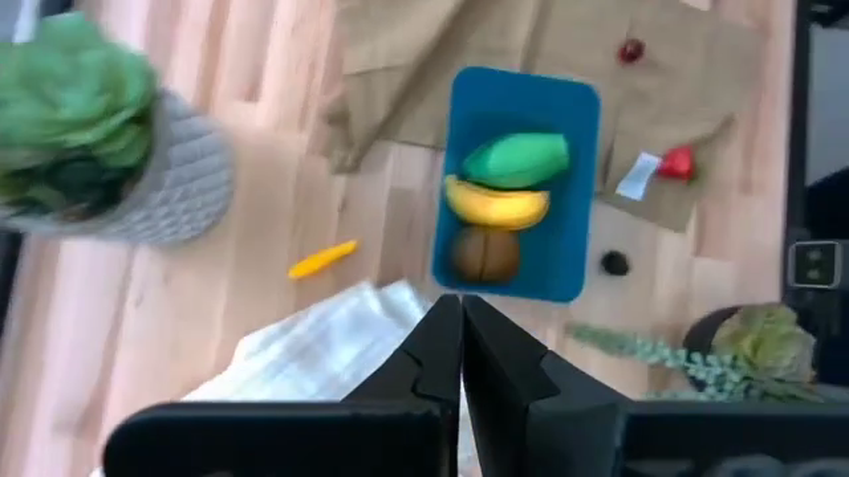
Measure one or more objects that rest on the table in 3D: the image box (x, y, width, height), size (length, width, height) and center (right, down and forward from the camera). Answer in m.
1. black berry: [601, 250, 29, 27], [0.021, 0.021, 0.017], [0.181, 0.025, 0.407] m

